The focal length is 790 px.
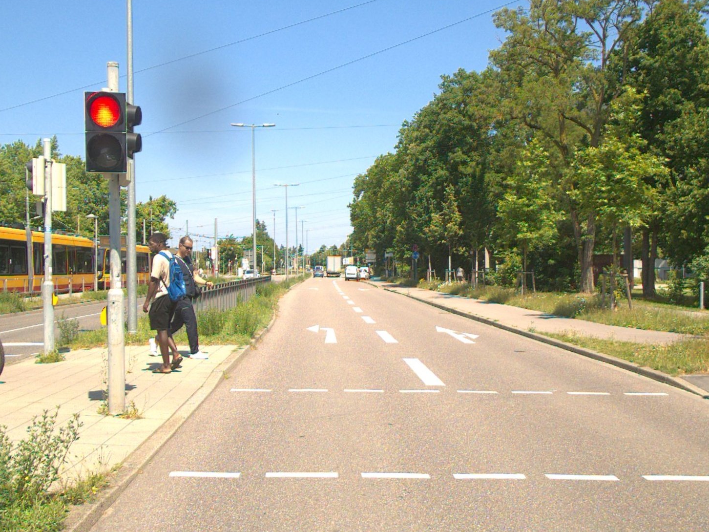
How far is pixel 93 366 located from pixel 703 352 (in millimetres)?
9154

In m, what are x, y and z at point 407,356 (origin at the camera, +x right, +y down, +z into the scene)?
(0.91, 1.49, 13.57)

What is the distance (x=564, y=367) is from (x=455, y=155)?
4769 cm

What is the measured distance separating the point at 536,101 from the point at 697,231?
7847 millimetres

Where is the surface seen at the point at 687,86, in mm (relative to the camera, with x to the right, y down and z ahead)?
(15658, -8027, 37393)

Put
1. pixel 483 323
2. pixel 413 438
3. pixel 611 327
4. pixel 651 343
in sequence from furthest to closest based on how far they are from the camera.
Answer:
pixel 483 323
pixel 611 327
pixel 651 343
pixel 413 438

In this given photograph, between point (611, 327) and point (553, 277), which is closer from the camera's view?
point (611, 327)

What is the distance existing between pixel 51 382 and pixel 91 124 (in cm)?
379

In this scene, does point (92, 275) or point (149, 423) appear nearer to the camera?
point (149, 423)

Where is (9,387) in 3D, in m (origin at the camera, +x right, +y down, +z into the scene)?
(-4.15, 1.39, 9.39)

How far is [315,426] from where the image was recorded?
298 inches

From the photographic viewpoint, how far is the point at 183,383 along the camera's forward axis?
9917 mm

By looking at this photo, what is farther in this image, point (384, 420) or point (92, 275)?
point (92, 275)

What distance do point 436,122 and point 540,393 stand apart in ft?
177

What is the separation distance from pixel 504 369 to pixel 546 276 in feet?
106

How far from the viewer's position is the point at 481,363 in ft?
41.3

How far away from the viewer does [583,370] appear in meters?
11.9

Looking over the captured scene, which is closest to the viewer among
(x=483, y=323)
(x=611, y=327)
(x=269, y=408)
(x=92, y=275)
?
(x=269, y=408)

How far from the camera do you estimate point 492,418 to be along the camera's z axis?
8071 mm

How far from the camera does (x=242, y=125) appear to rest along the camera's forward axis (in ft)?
136

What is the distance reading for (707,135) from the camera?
3323cm

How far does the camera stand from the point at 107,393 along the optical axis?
896 cm

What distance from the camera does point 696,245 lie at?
3269 cm
